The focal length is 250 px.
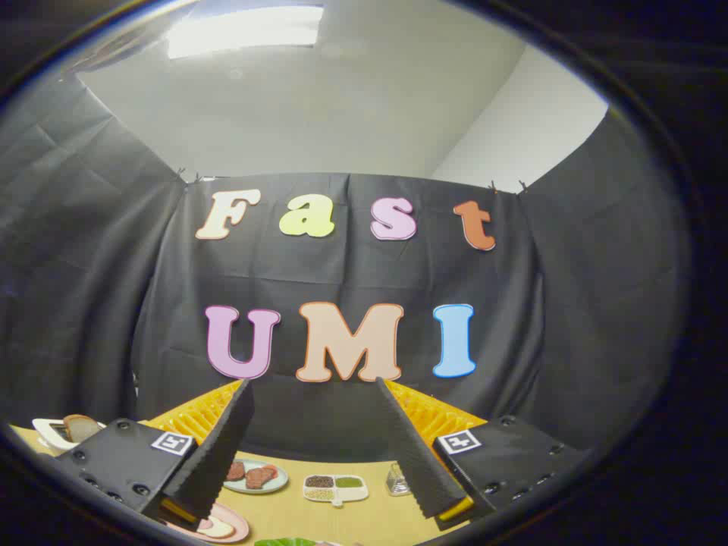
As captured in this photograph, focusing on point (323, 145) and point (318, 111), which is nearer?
point (318, 111)

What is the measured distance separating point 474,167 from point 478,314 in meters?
1.746

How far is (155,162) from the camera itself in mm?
839

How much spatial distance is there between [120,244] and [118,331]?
0.419 meters

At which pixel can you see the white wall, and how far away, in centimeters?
(315, 114), 190.7 centimeters

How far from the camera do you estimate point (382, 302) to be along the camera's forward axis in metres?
0.925

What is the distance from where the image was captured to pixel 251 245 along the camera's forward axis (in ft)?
3.159

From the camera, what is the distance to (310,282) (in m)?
0.919

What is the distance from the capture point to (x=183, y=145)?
1848 millimetres

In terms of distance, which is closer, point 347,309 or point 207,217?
point 347,309

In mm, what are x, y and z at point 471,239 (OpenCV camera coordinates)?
(540, -193, 1153)

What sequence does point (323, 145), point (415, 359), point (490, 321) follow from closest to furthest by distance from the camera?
point (415, 359) < point (490, 321) < point (323, 145)

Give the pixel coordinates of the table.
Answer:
[315,516]

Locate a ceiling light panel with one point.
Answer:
(246,30)

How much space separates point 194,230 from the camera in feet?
3.143

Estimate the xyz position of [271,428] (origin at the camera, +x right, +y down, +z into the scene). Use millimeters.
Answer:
(-294, 621, 658)

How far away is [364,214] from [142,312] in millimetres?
1117

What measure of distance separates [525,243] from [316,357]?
4.035ft

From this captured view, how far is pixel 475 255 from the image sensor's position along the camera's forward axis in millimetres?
1113

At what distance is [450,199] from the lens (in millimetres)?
1277
